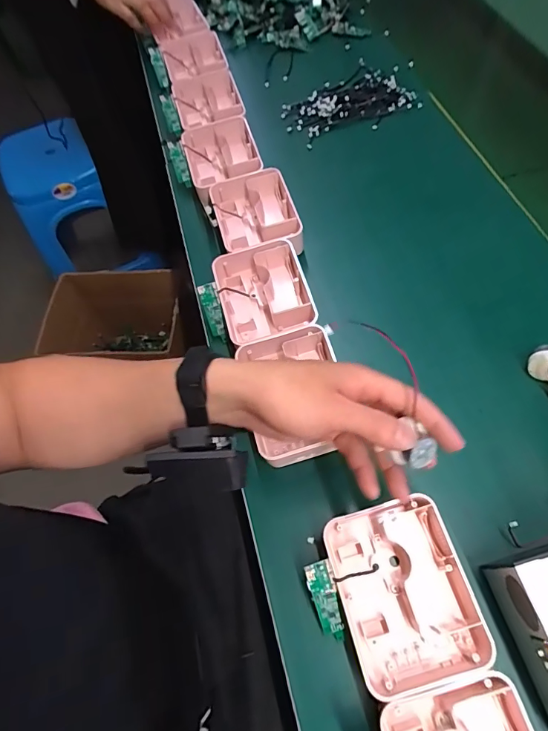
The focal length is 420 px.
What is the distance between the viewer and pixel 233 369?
30.8 centimetres

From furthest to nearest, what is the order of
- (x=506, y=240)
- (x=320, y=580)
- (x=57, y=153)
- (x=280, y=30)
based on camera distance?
1. (x=57, y=153)
2. (x=280, y=30)
3. (x=506, y=240)
4. (x=320, y=580)

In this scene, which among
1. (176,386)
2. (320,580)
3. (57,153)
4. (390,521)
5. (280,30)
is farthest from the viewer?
(57,153)

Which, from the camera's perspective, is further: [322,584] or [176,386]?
[322,584]

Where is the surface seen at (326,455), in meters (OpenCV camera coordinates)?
(0.053, 0.090, 0.428)

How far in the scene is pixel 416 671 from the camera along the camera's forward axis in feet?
1.12

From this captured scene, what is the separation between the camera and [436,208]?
56.4cm

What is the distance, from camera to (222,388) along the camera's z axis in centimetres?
30.1

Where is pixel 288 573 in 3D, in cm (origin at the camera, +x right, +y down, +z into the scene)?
(1.4, 19.4, 40.3)

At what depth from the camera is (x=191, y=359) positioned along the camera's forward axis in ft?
1.03

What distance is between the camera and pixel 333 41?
0.74m

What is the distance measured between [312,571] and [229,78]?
2.234 feet

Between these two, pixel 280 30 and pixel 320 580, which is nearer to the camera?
pixel 320 580

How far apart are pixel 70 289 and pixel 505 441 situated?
1116 mm

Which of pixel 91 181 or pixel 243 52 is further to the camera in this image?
pixel 91 181

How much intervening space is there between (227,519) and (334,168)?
0.50 m

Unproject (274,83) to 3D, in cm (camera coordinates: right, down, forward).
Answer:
(0.1, -47.8, 70.1)

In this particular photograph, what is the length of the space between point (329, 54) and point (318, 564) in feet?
2.65

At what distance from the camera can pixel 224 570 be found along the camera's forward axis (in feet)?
1.64

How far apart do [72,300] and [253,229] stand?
82.8cm

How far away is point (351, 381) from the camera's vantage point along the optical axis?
11.41 inches

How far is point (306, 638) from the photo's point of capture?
0.38 meters

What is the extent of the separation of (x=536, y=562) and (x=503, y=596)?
52mm
